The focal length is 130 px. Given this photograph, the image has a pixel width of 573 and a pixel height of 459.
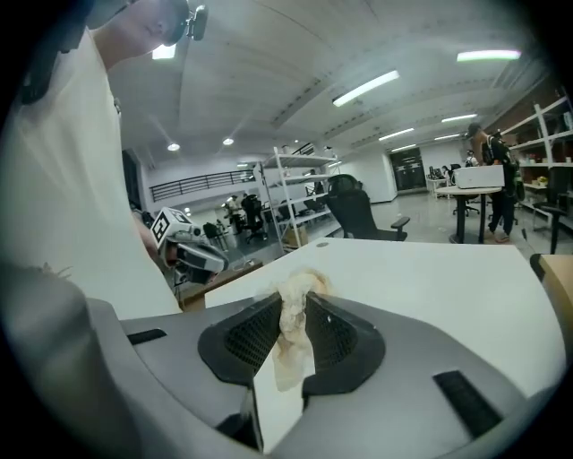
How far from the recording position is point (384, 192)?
540.7cm

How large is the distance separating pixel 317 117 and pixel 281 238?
309.5 cm

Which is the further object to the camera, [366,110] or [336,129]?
[336,129]

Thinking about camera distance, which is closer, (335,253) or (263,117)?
(335,253)

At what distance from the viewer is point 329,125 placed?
3262 millimetres

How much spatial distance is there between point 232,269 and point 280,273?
202.6cm

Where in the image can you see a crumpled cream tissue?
[292,328]

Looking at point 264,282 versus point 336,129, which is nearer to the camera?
point 264,282

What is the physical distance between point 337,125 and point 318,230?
3176 millimetres

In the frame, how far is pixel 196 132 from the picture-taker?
86.09 inches

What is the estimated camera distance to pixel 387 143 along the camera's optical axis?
191.43 inches

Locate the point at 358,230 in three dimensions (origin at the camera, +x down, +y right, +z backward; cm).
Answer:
(2.0, 53.6, -104.3)

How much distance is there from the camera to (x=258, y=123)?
258.8 cm

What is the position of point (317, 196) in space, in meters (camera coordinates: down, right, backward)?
(-0.664, 0.517, -2.782)

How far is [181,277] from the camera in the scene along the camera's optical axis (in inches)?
9.27

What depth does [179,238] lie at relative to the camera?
235 mm

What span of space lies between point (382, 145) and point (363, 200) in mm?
6411

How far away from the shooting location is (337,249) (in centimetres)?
52.4

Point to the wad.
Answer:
(295,292)
